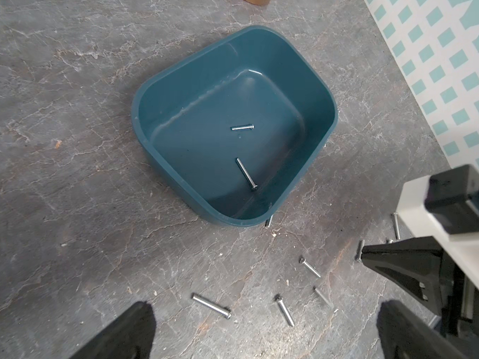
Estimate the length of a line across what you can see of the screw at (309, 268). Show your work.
True size: about 3.5 cm
Edge pixels: (300, 258), (318, 278)
Apparent size = sqrt((318 - 300)^2 + (278 - 258)^2) = 27 px
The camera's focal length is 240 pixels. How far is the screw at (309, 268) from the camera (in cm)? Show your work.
Depth = focal length * true size / apparent size = 240 * 3.5 / 27 = 31.1 cm
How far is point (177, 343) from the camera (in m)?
0.212
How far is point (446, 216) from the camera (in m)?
0.154
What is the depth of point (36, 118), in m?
0.219
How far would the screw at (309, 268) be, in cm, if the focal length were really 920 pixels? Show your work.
Depth = focal length * true size / apparent size = 920 * 3.5 / 27 = 119.3 cm
